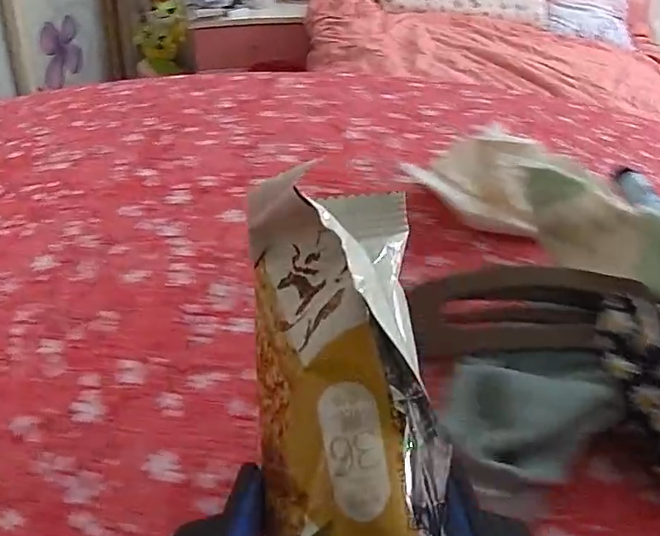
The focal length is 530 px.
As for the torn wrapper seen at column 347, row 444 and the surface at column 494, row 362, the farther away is the surface at column 494, row 362.
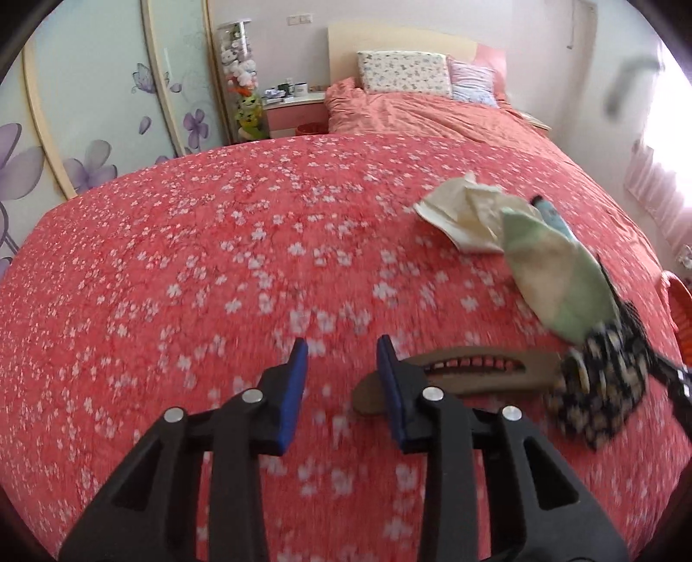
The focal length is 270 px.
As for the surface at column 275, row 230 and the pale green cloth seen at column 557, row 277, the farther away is the surface at column 275, row 230.
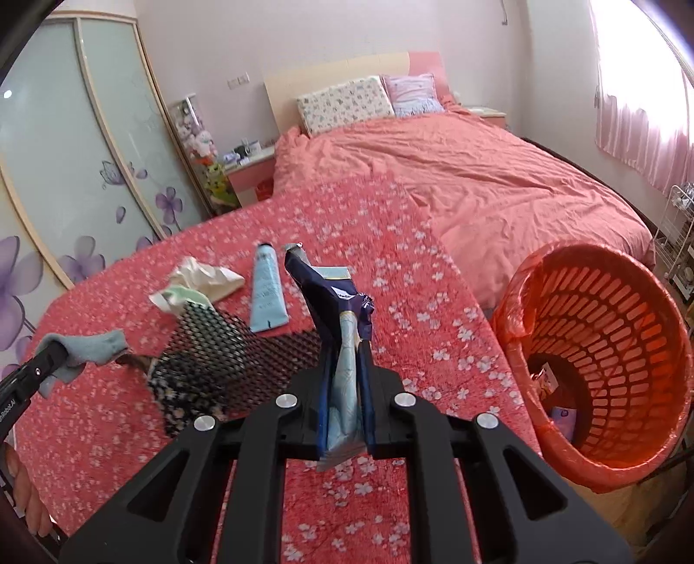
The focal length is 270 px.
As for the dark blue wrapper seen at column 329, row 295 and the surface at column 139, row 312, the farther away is the surface at column 139, row 312.
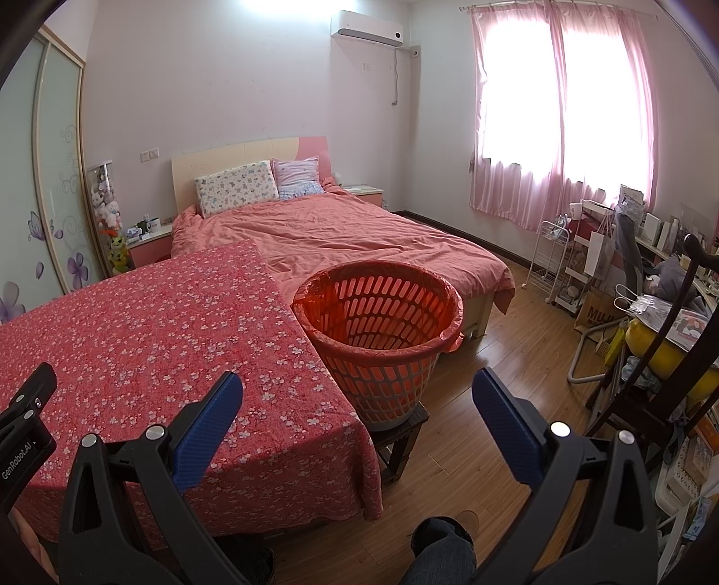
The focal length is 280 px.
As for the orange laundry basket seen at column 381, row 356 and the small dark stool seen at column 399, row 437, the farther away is the small dark stool.
